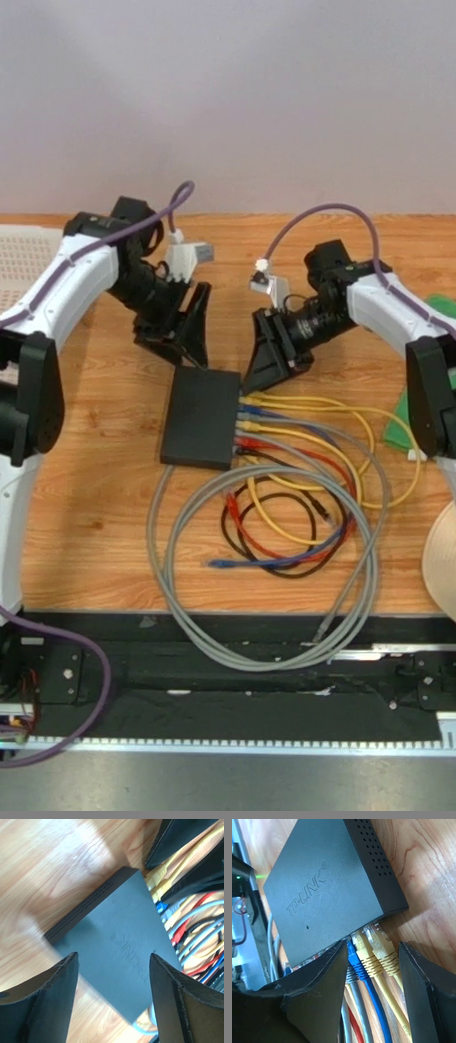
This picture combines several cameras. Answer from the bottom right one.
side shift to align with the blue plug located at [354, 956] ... 15 millimeters to the left
